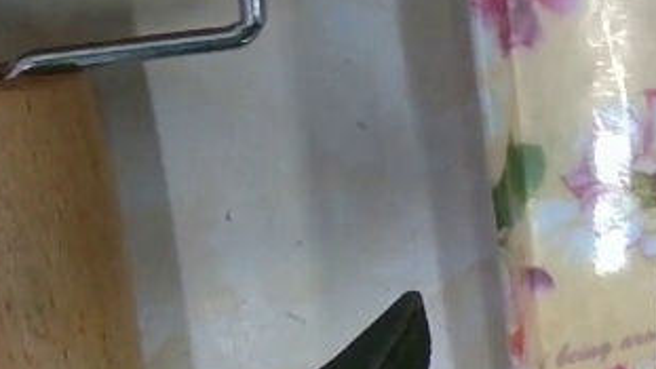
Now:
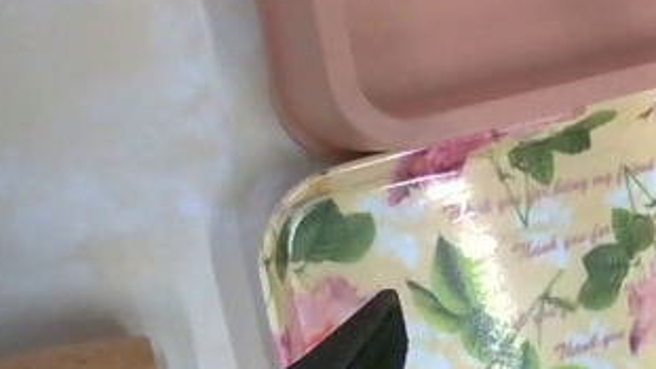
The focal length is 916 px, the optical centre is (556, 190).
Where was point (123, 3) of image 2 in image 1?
out of view
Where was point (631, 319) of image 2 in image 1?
out of view
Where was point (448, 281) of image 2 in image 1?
out of view
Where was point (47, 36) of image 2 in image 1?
out of view
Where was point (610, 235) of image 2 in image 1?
out of view
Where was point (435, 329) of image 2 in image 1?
out of view
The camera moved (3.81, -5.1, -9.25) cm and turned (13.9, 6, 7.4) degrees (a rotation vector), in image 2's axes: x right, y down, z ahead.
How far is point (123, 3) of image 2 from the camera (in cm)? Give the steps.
In image 1: out of view, so can't triangulate
Depth ~ 22.3 cm
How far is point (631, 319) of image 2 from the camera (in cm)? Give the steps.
In image 1: out of view, so can't triangulate
Depth ~ 30.4 cm
